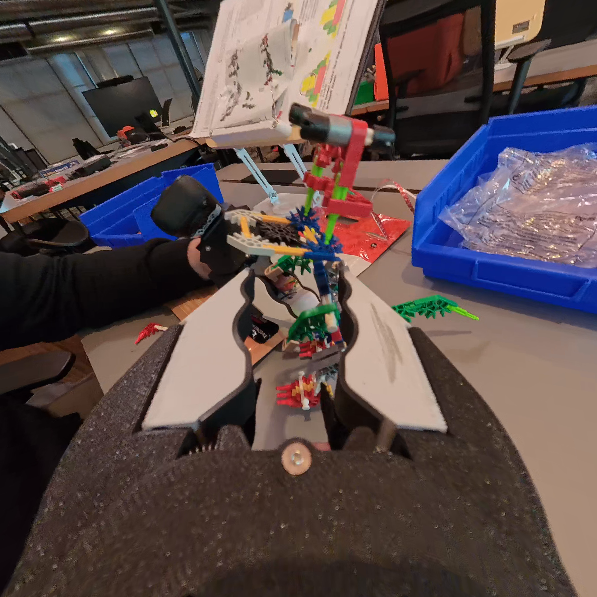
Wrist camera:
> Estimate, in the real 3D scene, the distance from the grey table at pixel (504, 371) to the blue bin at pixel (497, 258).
About 10.5 cm.
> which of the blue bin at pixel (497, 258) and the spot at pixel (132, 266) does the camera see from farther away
The spot at pixel (132, 266).
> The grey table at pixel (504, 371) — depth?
About 21.4 cm.
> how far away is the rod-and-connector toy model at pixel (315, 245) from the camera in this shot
About 15.3 cm.
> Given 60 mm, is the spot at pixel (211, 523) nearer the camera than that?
Yes.
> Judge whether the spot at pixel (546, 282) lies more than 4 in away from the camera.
Yes.
